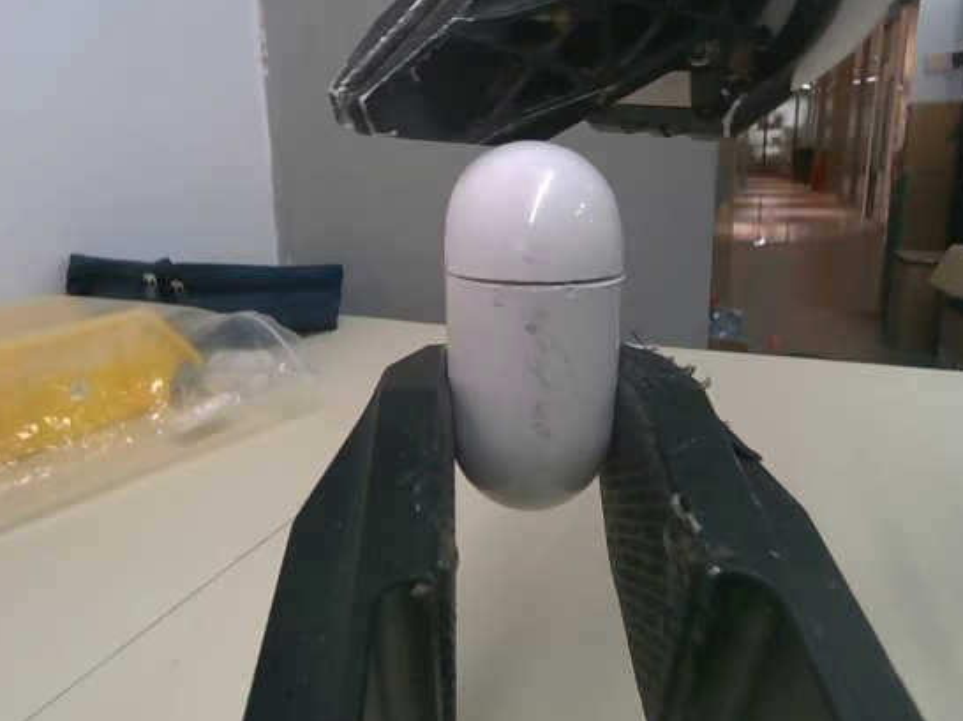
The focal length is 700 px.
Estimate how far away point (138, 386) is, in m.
0.465
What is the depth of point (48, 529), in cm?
34.4
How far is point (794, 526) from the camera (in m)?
0.063
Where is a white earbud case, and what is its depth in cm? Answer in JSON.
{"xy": [535, 327], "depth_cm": 7.5}
